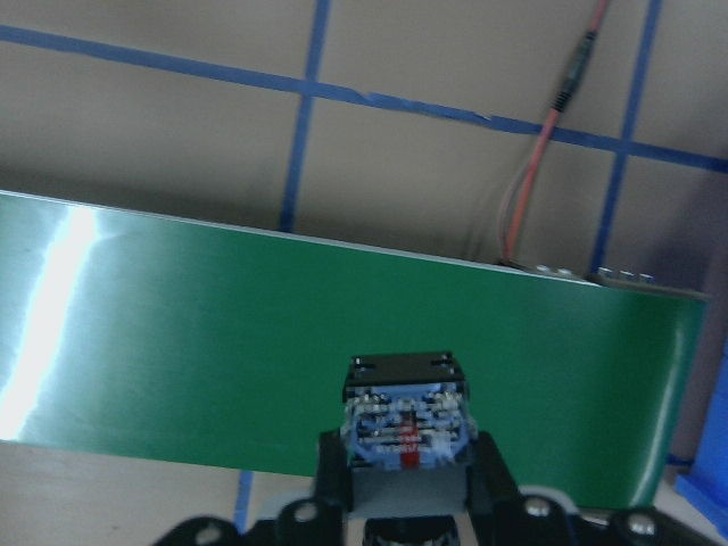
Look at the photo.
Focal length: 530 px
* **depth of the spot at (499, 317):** 331 mm
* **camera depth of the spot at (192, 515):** 410 mm
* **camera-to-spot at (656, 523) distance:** 102 mm
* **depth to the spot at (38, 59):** 354 mm
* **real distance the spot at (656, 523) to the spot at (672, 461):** 402 mm
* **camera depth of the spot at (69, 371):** 316 mm
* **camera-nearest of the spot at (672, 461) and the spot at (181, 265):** the spot at (181, 265)
